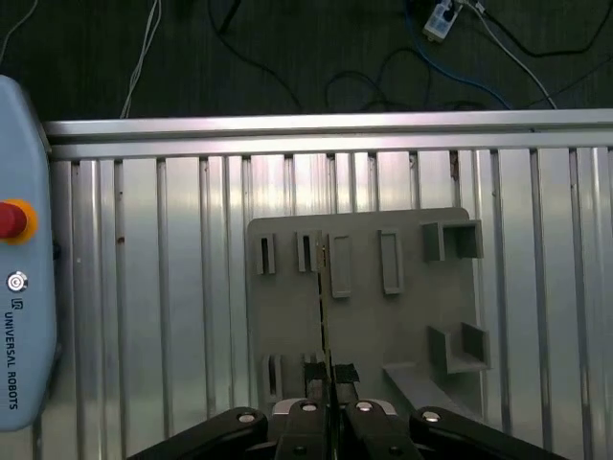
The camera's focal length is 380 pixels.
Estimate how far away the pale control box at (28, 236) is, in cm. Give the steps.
Physical size ≈ 26.7 cm
Edges: (28, 103), (28, 425)
Size in pixels = 425 - 103 = 322 px
Depth = focal length · physical size / size in pixels = 380 · 26.7 / 322 = 31.5 cm
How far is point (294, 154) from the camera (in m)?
0.36
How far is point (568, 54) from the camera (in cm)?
125.9
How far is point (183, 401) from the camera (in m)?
0.35
